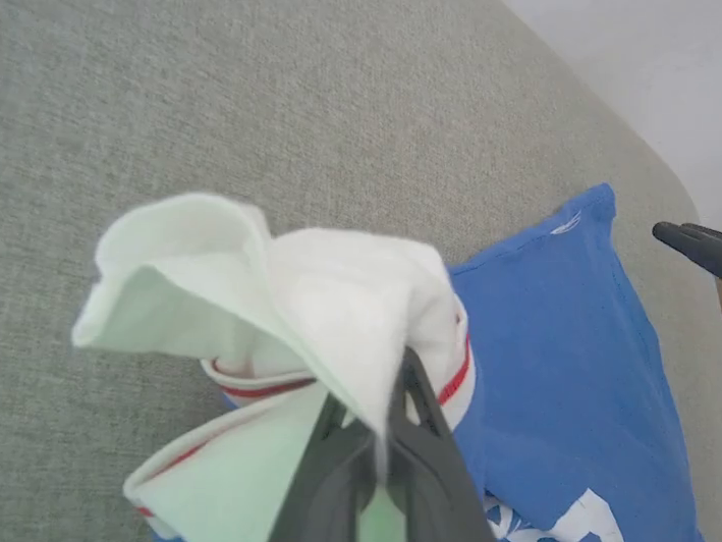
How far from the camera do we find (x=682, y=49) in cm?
56.9

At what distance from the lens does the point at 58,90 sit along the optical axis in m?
0.147

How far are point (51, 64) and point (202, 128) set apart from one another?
44 mm

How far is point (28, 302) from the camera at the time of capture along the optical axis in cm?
13.1

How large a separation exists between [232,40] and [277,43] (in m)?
0.020

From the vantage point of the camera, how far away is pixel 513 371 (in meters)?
0.227

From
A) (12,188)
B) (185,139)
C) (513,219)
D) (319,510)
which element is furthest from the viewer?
(513,219)

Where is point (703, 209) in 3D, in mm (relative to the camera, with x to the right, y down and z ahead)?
(632, -115, 882)

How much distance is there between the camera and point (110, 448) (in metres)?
0.137

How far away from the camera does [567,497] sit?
8.28 inches

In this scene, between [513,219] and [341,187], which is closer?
[341,187]

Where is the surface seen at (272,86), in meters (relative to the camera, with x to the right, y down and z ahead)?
(-0.033, -0.069, 0.194)

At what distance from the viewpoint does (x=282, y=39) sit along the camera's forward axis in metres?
0.204

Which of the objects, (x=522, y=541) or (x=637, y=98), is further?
(x=637, y=98)

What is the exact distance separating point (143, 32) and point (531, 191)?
0.700ft

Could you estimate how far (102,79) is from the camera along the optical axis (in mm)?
155

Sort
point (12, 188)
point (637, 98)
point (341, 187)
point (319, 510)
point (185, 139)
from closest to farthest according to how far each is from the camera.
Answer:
point (319, 510) < point (12, 188) < point (185, 139) < point (341, 187) < point (637, 98)

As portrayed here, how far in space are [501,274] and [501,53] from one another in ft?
0.566

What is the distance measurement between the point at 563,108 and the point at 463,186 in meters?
0.174

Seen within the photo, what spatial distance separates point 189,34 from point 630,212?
35.2 centimetres

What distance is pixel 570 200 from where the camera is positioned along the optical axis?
1.024 feet

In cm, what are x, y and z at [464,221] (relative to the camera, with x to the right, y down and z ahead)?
(5.1, -2.4, 24.3)

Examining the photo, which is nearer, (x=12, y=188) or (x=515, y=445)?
(x=12, y=188)
